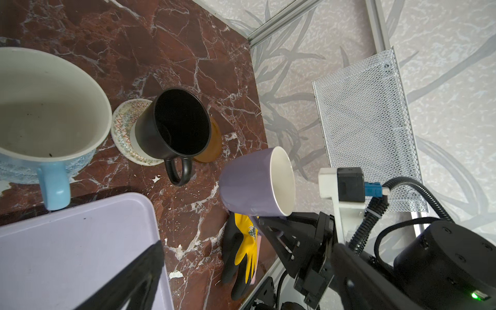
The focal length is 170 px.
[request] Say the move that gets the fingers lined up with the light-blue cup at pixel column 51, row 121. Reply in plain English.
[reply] Adjust 23.0 cm to the left and 2.8 cm up.
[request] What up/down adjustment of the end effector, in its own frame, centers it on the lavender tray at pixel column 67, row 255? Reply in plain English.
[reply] The lavender tray at pixel column 67, row 255 is 10.2 cm down.
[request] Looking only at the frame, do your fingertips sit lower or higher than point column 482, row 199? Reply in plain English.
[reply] In the frame, the fingertips appear lower than point column 482, row 199.
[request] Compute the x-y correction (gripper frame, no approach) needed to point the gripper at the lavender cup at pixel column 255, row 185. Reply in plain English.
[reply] Aligning the claw with the lavender cup at pixel column 255, row 185 in the tool frame takes 1.2 cm to the right and 4.0 cm down.
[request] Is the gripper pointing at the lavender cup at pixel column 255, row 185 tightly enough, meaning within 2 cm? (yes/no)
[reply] no
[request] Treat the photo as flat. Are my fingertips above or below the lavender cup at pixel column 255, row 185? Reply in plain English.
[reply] In the photo, the fingertips are below the lavender cup at pixel column 255, row 185.
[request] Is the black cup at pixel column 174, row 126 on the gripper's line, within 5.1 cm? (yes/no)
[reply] no
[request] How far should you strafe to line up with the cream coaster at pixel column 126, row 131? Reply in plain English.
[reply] Roughly 18.5 cm to the left for the cream coaster at pixel column 126, row 131.
